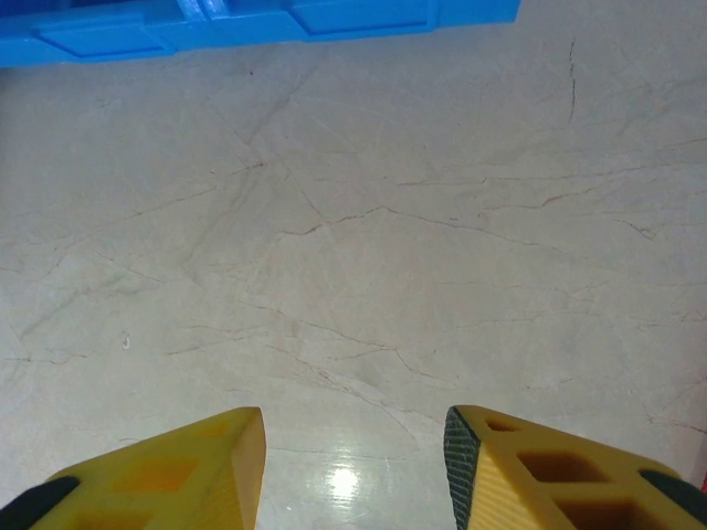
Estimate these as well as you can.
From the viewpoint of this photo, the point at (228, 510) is 7 centimeters away.
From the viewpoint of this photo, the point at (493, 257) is 25 centimeters away.
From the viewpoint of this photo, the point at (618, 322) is 24 centimeters away.
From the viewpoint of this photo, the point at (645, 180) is 23 centimeters away.
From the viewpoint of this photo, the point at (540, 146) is 24 centimeters away.
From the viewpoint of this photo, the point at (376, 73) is 26 centimeters away.
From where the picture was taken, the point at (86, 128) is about 31 centimeters away.
